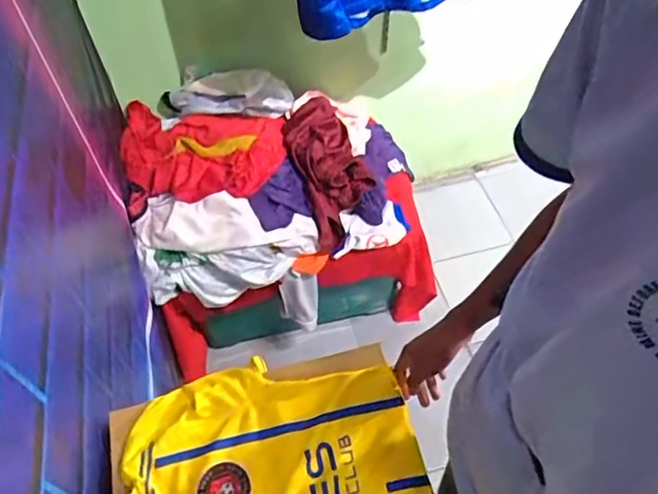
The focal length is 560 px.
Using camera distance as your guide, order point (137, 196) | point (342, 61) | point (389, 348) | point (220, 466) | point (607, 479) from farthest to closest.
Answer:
point (389, 348) → point (342, 61) → point (137, 196) → point (220, 466) → point (607, 479)

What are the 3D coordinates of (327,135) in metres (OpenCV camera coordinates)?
(-0.004, -0.268, 1.341)

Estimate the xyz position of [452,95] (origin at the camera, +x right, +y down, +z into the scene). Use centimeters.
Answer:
(39.0, -48.1, 177.3)

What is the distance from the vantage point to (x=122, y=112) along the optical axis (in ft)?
4.511

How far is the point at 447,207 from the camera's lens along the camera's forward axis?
6.372ft

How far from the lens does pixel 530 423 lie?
1.275 ft

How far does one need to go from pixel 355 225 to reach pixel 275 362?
56.6 centimetres

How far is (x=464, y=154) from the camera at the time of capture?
76.79 inches

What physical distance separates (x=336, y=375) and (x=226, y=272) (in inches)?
21.57

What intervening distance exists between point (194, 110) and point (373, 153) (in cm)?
48.0

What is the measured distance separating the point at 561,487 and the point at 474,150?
171.7 centimetres

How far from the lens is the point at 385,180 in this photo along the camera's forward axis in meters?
1.433

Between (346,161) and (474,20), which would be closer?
(346,161)

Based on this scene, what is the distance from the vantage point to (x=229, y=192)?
1.227 m

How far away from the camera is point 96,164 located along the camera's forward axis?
1089mm

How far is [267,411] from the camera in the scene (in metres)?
0.771

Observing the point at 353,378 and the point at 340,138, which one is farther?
the point at 340,138

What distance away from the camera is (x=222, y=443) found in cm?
74.6

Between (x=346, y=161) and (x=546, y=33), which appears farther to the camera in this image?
(x=546, y=33)

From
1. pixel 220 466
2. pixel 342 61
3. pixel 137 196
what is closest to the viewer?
pixel 220 466

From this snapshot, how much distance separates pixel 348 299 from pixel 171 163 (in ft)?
1.987

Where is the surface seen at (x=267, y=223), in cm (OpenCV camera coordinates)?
(-13.5, -5.3, 124.1)

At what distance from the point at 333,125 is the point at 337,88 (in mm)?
271
